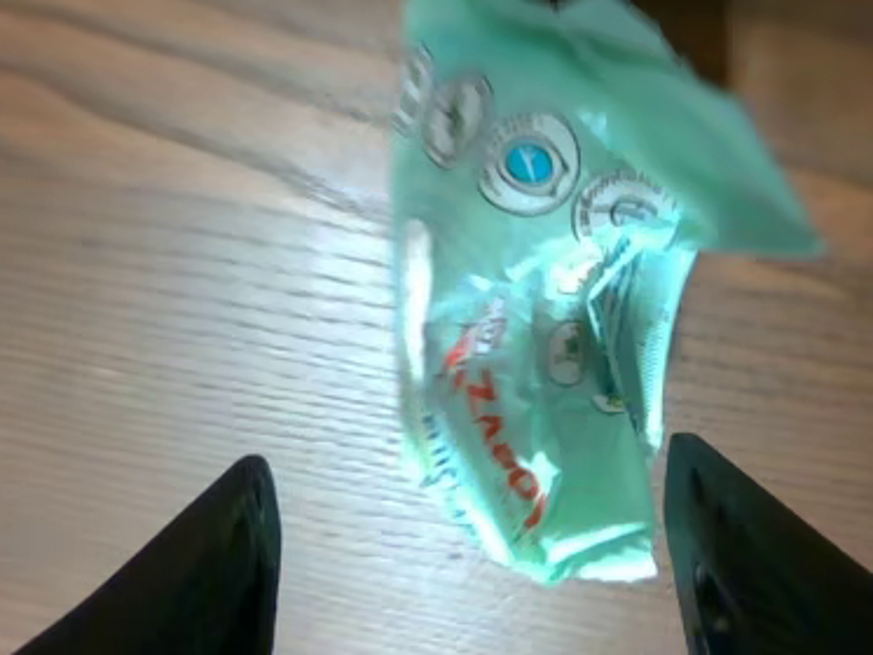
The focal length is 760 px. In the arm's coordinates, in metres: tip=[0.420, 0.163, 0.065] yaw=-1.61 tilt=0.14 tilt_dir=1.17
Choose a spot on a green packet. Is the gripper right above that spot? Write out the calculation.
Green packet: pixel (555, 319)
Where the gripper would land: (466, 416)
Offset right in the picture: about 0.013 m
Offset up in the picture: about 0.013 m
Picture right, in the arm's axes = (cos(yaw), sin(yaw)) = (cos(-1.61), sin(-1.61)) = (-0.039, -0.999)
Picture up, in the arm's axes = (-sin(yaw), cos(yaw)) = (0.999, -0.039)
Move = offset right * picture right + offset up * picture up = 0.013 * (-0.039, -0.999) + 0.013 * (0.999, -0.039) = (0.012, -0.013) m
Target = tip + move = (0.420, 0.163) + (0.012, -0.013) = (0.432, 0.150) m
Length of the move = sqrt(0.012^2 + (-0.013)^2) = 0.018 m
Lined up (within 0.02 m)? 0.018 < 0.02, so yes
